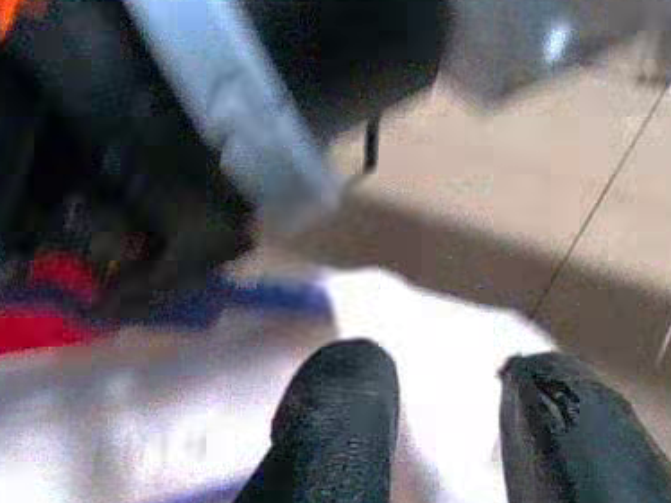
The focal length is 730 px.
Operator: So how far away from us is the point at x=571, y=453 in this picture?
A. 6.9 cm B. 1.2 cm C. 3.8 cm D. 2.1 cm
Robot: A
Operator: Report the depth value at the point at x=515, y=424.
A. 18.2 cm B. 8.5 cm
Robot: B
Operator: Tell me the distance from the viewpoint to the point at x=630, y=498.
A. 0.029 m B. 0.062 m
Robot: B
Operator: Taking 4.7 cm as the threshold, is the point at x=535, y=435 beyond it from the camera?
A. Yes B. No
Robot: A
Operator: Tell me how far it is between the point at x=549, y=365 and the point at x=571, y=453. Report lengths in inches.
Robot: 0.6 in
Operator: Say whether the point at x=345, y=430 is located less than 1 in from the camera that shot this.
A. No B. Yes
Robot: A
